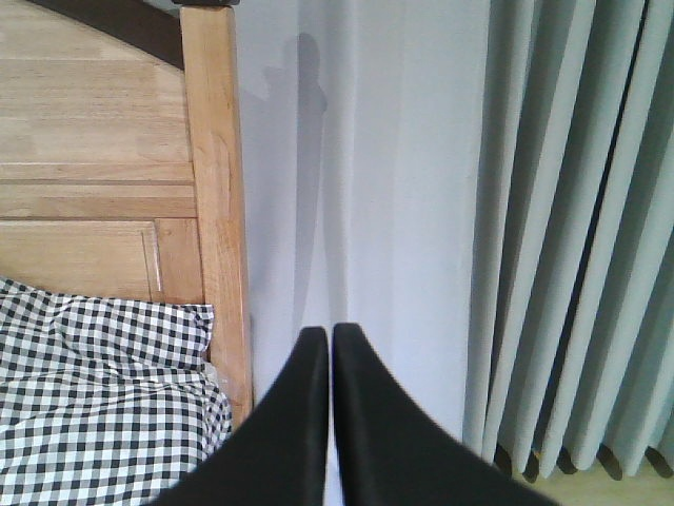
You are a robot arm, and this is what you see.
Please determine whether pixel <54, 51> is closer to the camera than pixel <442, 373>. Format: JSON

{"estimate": true}

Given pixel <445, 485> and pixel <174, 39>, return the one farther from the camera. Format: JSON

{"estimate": "pixel <174, 39>"}

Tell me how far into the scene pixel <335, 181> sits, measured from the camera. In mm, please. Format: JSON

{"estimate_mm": 839}

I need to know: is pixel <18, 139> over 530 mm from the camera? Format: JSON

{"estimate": true}

